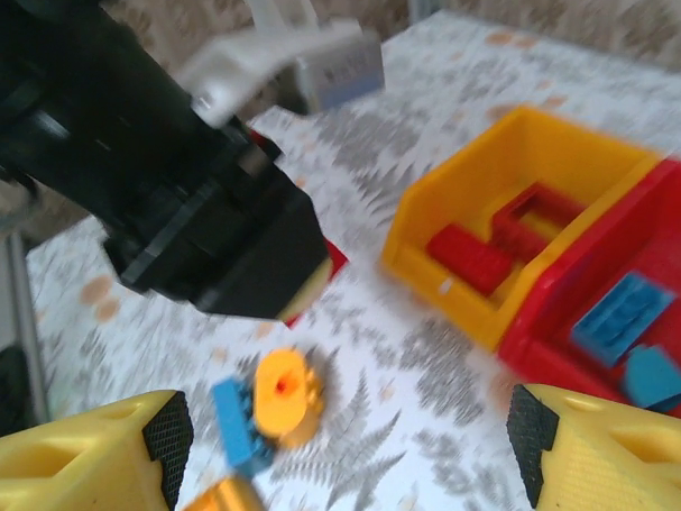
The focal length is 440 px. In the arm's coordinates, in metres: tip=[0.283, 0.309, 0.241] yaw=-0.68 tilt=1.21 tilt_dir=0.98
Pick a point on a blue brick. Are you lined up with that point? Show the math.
Blue brick: at (656, 384)
Where the gripper would land if lowered straight down: below the picture
Offset right in the picture ≈ 0.141 m
Offset up in the picture ≈ 0.074 m
Picture right, in the arm's axes = (cos(yaw), sin(yaw)) = (cos(-0.68), sin(-0.68)) = (0.778, -0.629)
Picture up, in the arm's axes = (-sin(yaw), cos(yaw)) = (0.629, 0.778)
Move = offset right × picture right + offset up × picture up = 0.141 × (0.778, -0.629) + 0.074 × (0.629, 0.778) = (0.156, -0.031) m
Goal = tip + move = (0.283, 0.309) + (0.156, -0.031) = (0.439, 0.278) m
Length of the move = √(0.156² + (-0.031)²) = 0.159 m
Lined up (within 0.02 m)? 0.159 ≥ 0.02, so no
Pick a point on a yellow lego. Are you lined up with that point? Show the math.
Yellow lego: at (287, 388)
Where the gripper would land if lowered straight down: below the picture
Offset right in the picture ≈ -0.087 m
Offset up in the picture ≈ 0.102 m
Picture right, in the arm's axes = (cos(yaw), sin(yaw)) = (cos(-0.68), sin(-0.68)) = (0.778, -0.629)
Picture up, in the arm's axes = (-sin(yaw), cos(yaw)) = (0.629, 0.778)
Move = offset right × picture right + offset up × picture up = -0.087 × (0.778, -0.629) + 0.102 × (0.629, 0.778) = (-0.004, 0.134) m
Goal = tip + move = (0.283, 0.309) + (-0.004, 0.134) = (0.279, 0.443) m
Length of the move = √((-0.004)² + 0.134²) = 0.134 m
Lined up (within 0.02 m)? 0.134 ≥ 0.02, so no
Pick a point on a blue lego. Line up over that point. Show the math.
Blue lego: at (626, 311)
Where the gripper would land if lowered straight down: below the picture
Offset right in the picture ≈ 0.149 m
Offset up in the picture ≈ 0.129 m
Picture right, in the arm's axes = (cos(yaw), sin(yaw)) = (cos(-0.68), sin(-0.68)) = (0.778, -0.629)
Picture up, in the arm's axes = (-sin(yaw), cos(yaw)) = (0.629, 0.778)
Move = offset right × picture right + offset up × picture up = 0.149 × (0.778, -0.629) + 0.129 × (0.629, 0.778) = (0.197, 0.007) m
Goal = tip + move = (0.283, 0.309) + (0.197, 0.007) = (0.480, 0.316) m
Length of the move = √(0.197² + 0.007²) = 0.197 m
Lined up before the move (within 0.02 m)? 0.197 ≥ 0.02, so no
